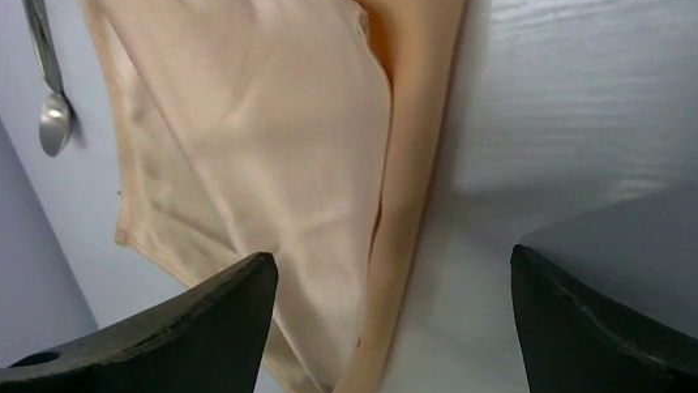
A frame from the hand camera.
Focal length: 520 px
Forward distance along the tool axis, fingertips to the spoon at x=56, y=115?
A: 0.225m
B: 0.422m
C: 0.120m
D: 0.793m
A: 0.225m
Say whether the cloth at x=412, y=1 is less than 0.1m from the pincer tips.
A: No
B: Yes
B: Yes
Would the gripper have to move left or right to meet the spoon at x=56, y=115?
A: left
B: right
A: left
